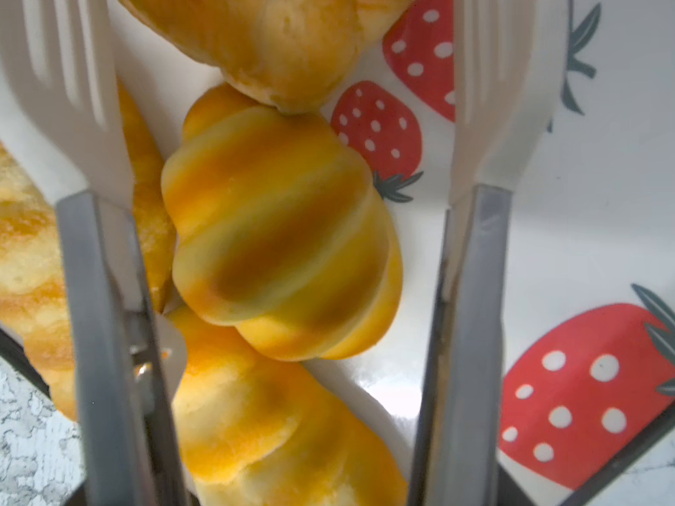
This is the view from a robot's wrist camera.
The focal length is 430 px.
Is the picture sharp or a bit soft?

A bit soft, with some glare

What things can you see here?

Bread rolls, a strawberry-print tray, gripper fingers and a bit of the surface below

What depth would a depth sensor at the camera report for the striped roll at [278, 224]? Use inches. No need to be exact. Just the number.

4

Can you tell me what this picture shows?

A gripper's two fingers reach over several golden-brown bread rolls on a pale tray printed with red strawberries.

